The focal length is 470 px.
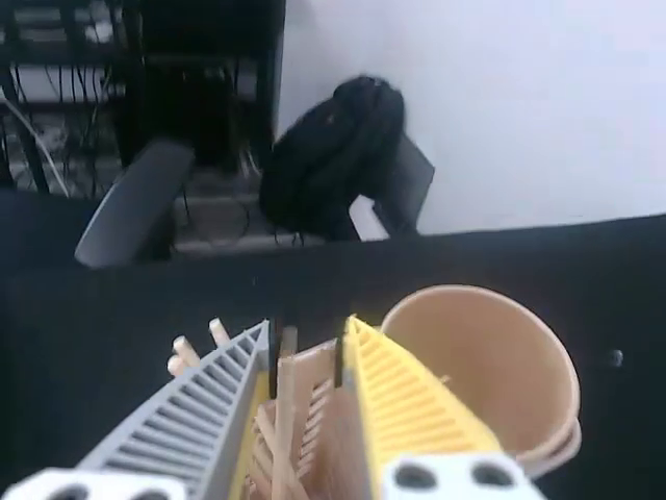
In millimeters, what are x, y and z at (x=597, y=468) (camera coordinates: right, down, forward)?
(200, 162, 343)

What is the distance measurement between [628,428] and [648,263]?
214 mm

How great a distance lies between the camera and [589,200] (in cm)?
61.3

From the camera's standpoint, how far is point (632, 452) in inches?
13.92

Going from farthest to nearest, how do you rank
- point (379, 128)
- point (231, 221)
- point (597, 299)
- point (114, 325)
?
point (231, 221) > point (379, 128) > point (597, 299) > point (114, 325)

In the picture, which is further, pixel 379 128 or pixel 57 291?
pixel 379 128

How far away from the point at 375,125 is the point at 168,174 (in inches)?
20.21

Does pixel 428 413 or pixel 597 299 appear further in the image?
pixel 597 299

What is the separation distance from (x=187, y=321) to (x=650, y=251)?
1.602ft

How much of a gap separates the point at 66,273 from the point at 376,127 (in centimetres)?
69.2

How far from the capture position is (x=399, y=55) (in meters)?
0.892

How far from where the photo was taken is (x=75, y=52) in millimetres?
1082

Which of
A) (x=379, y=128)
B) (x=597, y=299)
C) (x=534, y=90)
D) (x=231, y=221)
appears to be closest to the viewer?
(x=597, y=299)

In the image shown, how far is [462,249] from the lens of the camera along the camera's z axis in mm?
481

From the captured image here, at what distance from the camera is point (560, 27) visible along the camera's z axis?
595mm

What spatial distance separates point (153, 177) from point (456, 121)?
1.649 ft

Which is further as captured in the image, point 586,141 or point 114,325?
point 586,141

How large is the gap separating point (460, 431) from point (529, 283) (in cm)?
41.4

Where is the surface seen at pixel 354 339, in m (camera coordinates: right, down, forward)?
(0.008, 0.023, 0.116)

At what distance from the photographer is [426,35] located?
2.688 feet

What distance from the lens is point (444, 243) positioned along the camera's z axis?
48.4 cm

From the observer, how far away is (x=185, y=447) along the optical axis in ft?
0.266

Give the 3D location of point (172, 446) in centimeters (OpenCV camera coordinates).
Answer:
(-2.5, 3.5, 8.1)
